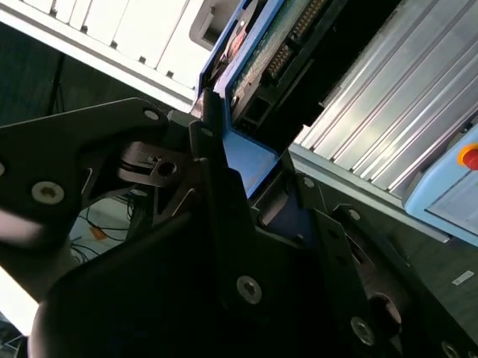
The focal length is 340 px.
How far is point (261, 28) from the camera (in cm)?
15.0
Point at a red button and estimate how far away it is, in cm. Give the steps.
Location: (475, 159)
Endpoints: (475, 148), (475, 170)
Span in the image = 170 - 148 = 22 px
True span ≈ 2.9 cm
Distance = focal length * true span / span in the image = 340 * 2.9 / 22 = 44.8 cm
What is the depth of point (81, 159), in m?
0.09
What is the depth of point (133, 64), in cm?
44.3
